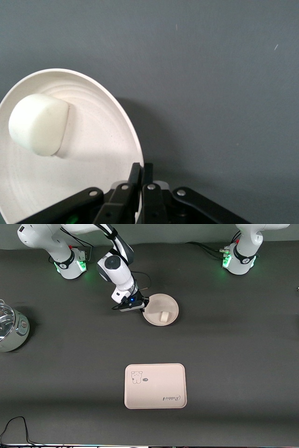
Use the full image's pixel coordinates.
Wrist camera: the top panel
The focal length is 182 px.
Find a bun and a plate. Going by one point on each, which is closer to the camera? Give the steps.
Bun: pixel (37, 123), depth ≈ 15.7 cm
Plate: pixel (98, 154), depth ≈ 18.3 cm
Depths: 15.7 < 18.3
Closer: bun
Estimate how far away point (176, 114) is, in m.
0.217
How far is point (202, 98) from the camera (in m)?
0.209
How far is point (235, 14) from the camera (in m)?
0.199
